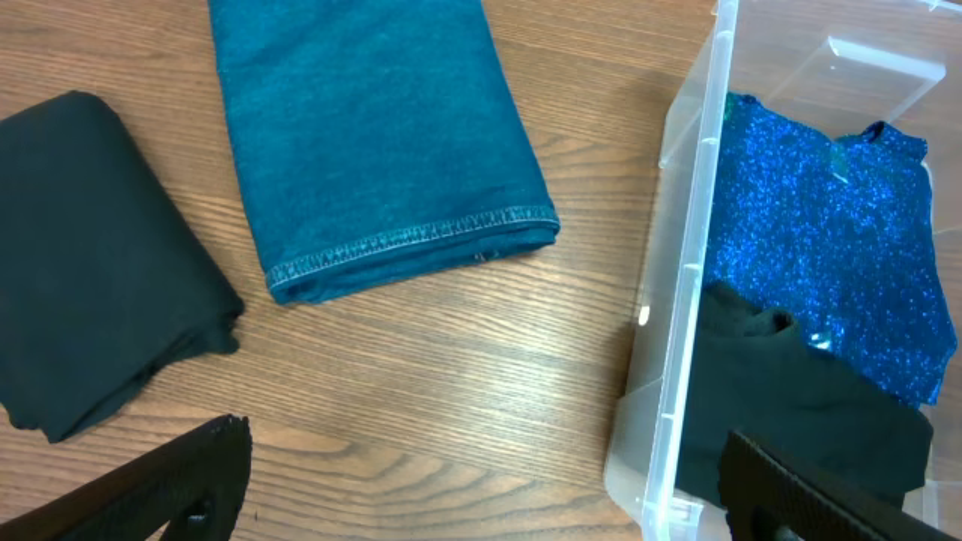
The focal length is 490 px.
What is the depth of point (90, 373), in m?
0.317
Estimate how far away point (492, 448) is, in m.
0.355
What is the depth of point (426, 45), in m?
0.377
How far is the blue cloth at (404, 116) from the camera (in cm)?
36.9
